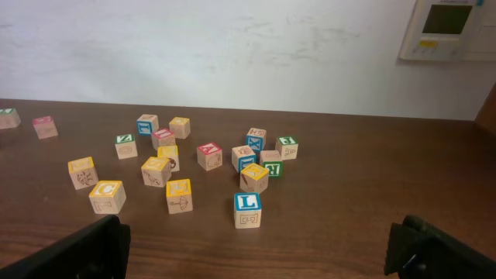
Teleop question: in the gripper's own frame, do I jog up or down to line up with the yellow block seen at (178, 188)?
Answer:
Down
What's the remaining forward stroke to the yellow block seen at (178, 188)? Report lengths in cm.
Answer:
19.6 centimetres
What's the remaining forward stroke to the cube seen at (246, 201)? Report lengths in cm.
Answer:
17.7 centimetres
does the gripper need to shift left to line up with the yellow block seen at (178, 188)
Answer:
Yep
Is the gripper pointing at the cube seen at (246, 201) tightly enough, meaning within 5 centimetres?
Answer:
Nope
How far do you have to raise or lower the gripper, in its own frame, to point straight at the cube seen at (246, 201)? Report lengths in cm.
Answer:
Down 12.6 centimetres
